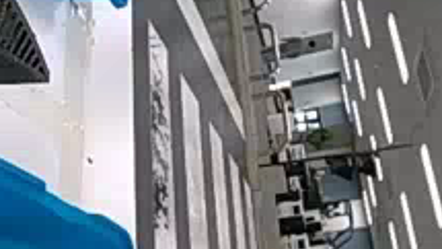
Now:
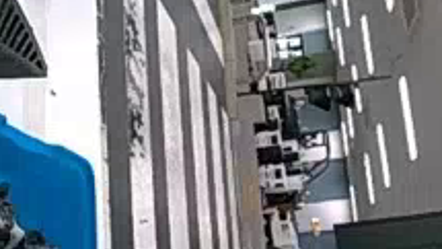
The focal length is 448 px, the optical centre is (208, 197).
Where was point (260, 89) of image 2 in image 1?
[280, 160]
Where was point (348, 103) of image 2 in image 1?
[369, 172]
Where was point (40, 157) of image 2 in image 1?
[75, 227]
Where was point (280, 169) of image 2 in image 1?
[303, 239]
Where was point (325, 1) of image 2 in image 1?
[340, 76]
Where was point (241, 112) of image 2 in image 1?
[263, 183]
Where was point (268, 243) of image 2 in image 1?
out of view
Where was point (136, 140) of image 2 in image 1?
[161, 212]
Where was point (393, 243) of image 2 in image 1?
out of view
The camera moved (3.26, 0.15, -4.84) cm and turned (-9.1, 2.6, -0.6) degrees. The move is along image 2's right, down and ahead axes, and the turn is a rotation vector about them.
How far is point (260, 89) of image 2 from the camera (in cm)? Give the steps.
In image 1: (280, 160)
Lens distortion: small
Without the rotation = (280, 160) rotated by (9.1, -2.6, 0.6) degrees = (262, 88)
Shift in x = 262 - 260 = 2 px, too small to triangulate
Depth by eye ≈ 720.7 cm
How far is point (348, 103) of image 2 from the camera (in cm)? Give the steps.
In image 1: (369, 172)
Lens distortion: small
Without the rotation = (369, 172) rotated by (9.1, -2.6, 0.6) degrees = (350, 102)
Shift in x = 350 - 348 = 2 px, too small to triangulate
Depth by eye ≈ 691.2 cm
